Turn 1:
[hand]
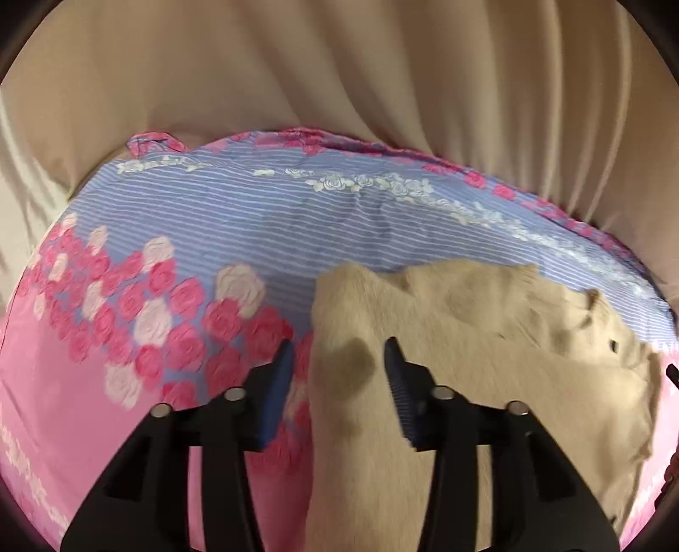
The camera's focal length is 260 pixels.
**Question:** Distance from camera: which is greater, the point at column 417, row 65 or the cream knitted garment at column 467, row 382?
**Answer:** the point at column 417, row 65

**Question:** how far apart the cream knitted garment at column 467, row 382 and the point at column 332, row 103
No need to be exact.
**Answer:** approx. 31 cm

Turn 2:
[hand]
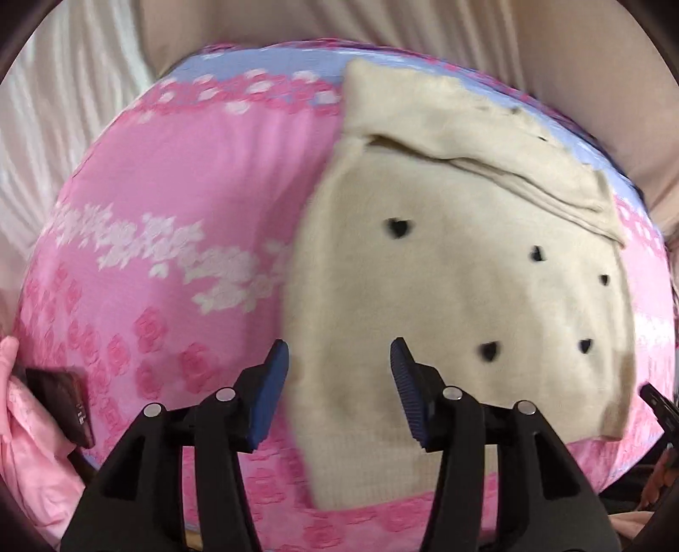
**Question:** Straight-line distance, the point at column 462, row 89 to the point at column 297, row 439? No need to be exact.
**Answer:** approx. 52 cm

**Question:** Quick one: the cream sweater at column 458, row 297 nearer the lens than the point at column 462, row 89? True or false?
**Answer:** true

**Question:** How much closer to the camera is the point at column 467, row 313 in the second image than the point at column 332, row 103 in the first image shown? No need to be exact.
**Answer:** 6 cm

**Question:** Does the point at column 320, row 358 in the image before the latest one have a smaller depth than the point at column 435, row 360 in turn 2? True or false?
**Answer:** true

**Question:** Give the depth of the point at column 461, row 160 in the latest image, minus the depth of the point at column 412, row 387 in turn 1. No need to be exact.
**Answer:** 17 cm

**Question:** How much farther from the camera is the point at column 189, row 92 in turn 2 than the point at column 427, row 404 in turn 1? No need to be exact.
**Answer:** 23 cm

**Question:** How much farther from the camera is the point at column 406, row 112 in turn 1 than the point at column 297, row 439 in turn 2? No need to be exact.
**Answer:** 10 cm

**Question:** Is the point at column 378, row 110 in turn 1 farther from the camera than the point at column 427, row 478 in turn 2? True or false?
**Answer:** true

